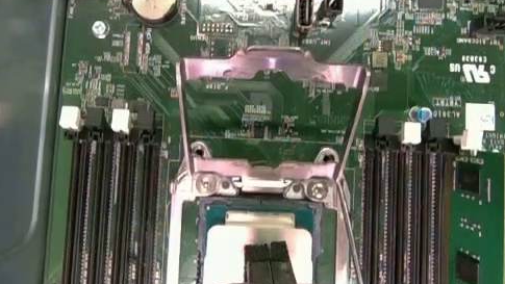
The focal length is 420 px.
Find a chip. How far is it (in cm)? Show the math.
Position in the image: (466, 264)
Edges: (466, 282), (468, 255)
Apparent size = sqrt((468 - 466)^2 + (282 - 255)^2) = 27 px
Real size: about 1.0 cm
Distance = focal length * real size / apparent size = 420 * 1.0 / 27 = 15.6 cm
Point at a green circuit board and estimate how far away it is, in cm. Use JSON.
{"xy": [404, 23], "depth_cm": 18.4}
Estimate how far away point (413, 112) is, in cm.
18.0
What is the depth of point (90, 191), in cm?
17.4
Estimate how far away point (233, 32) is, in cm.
18.3
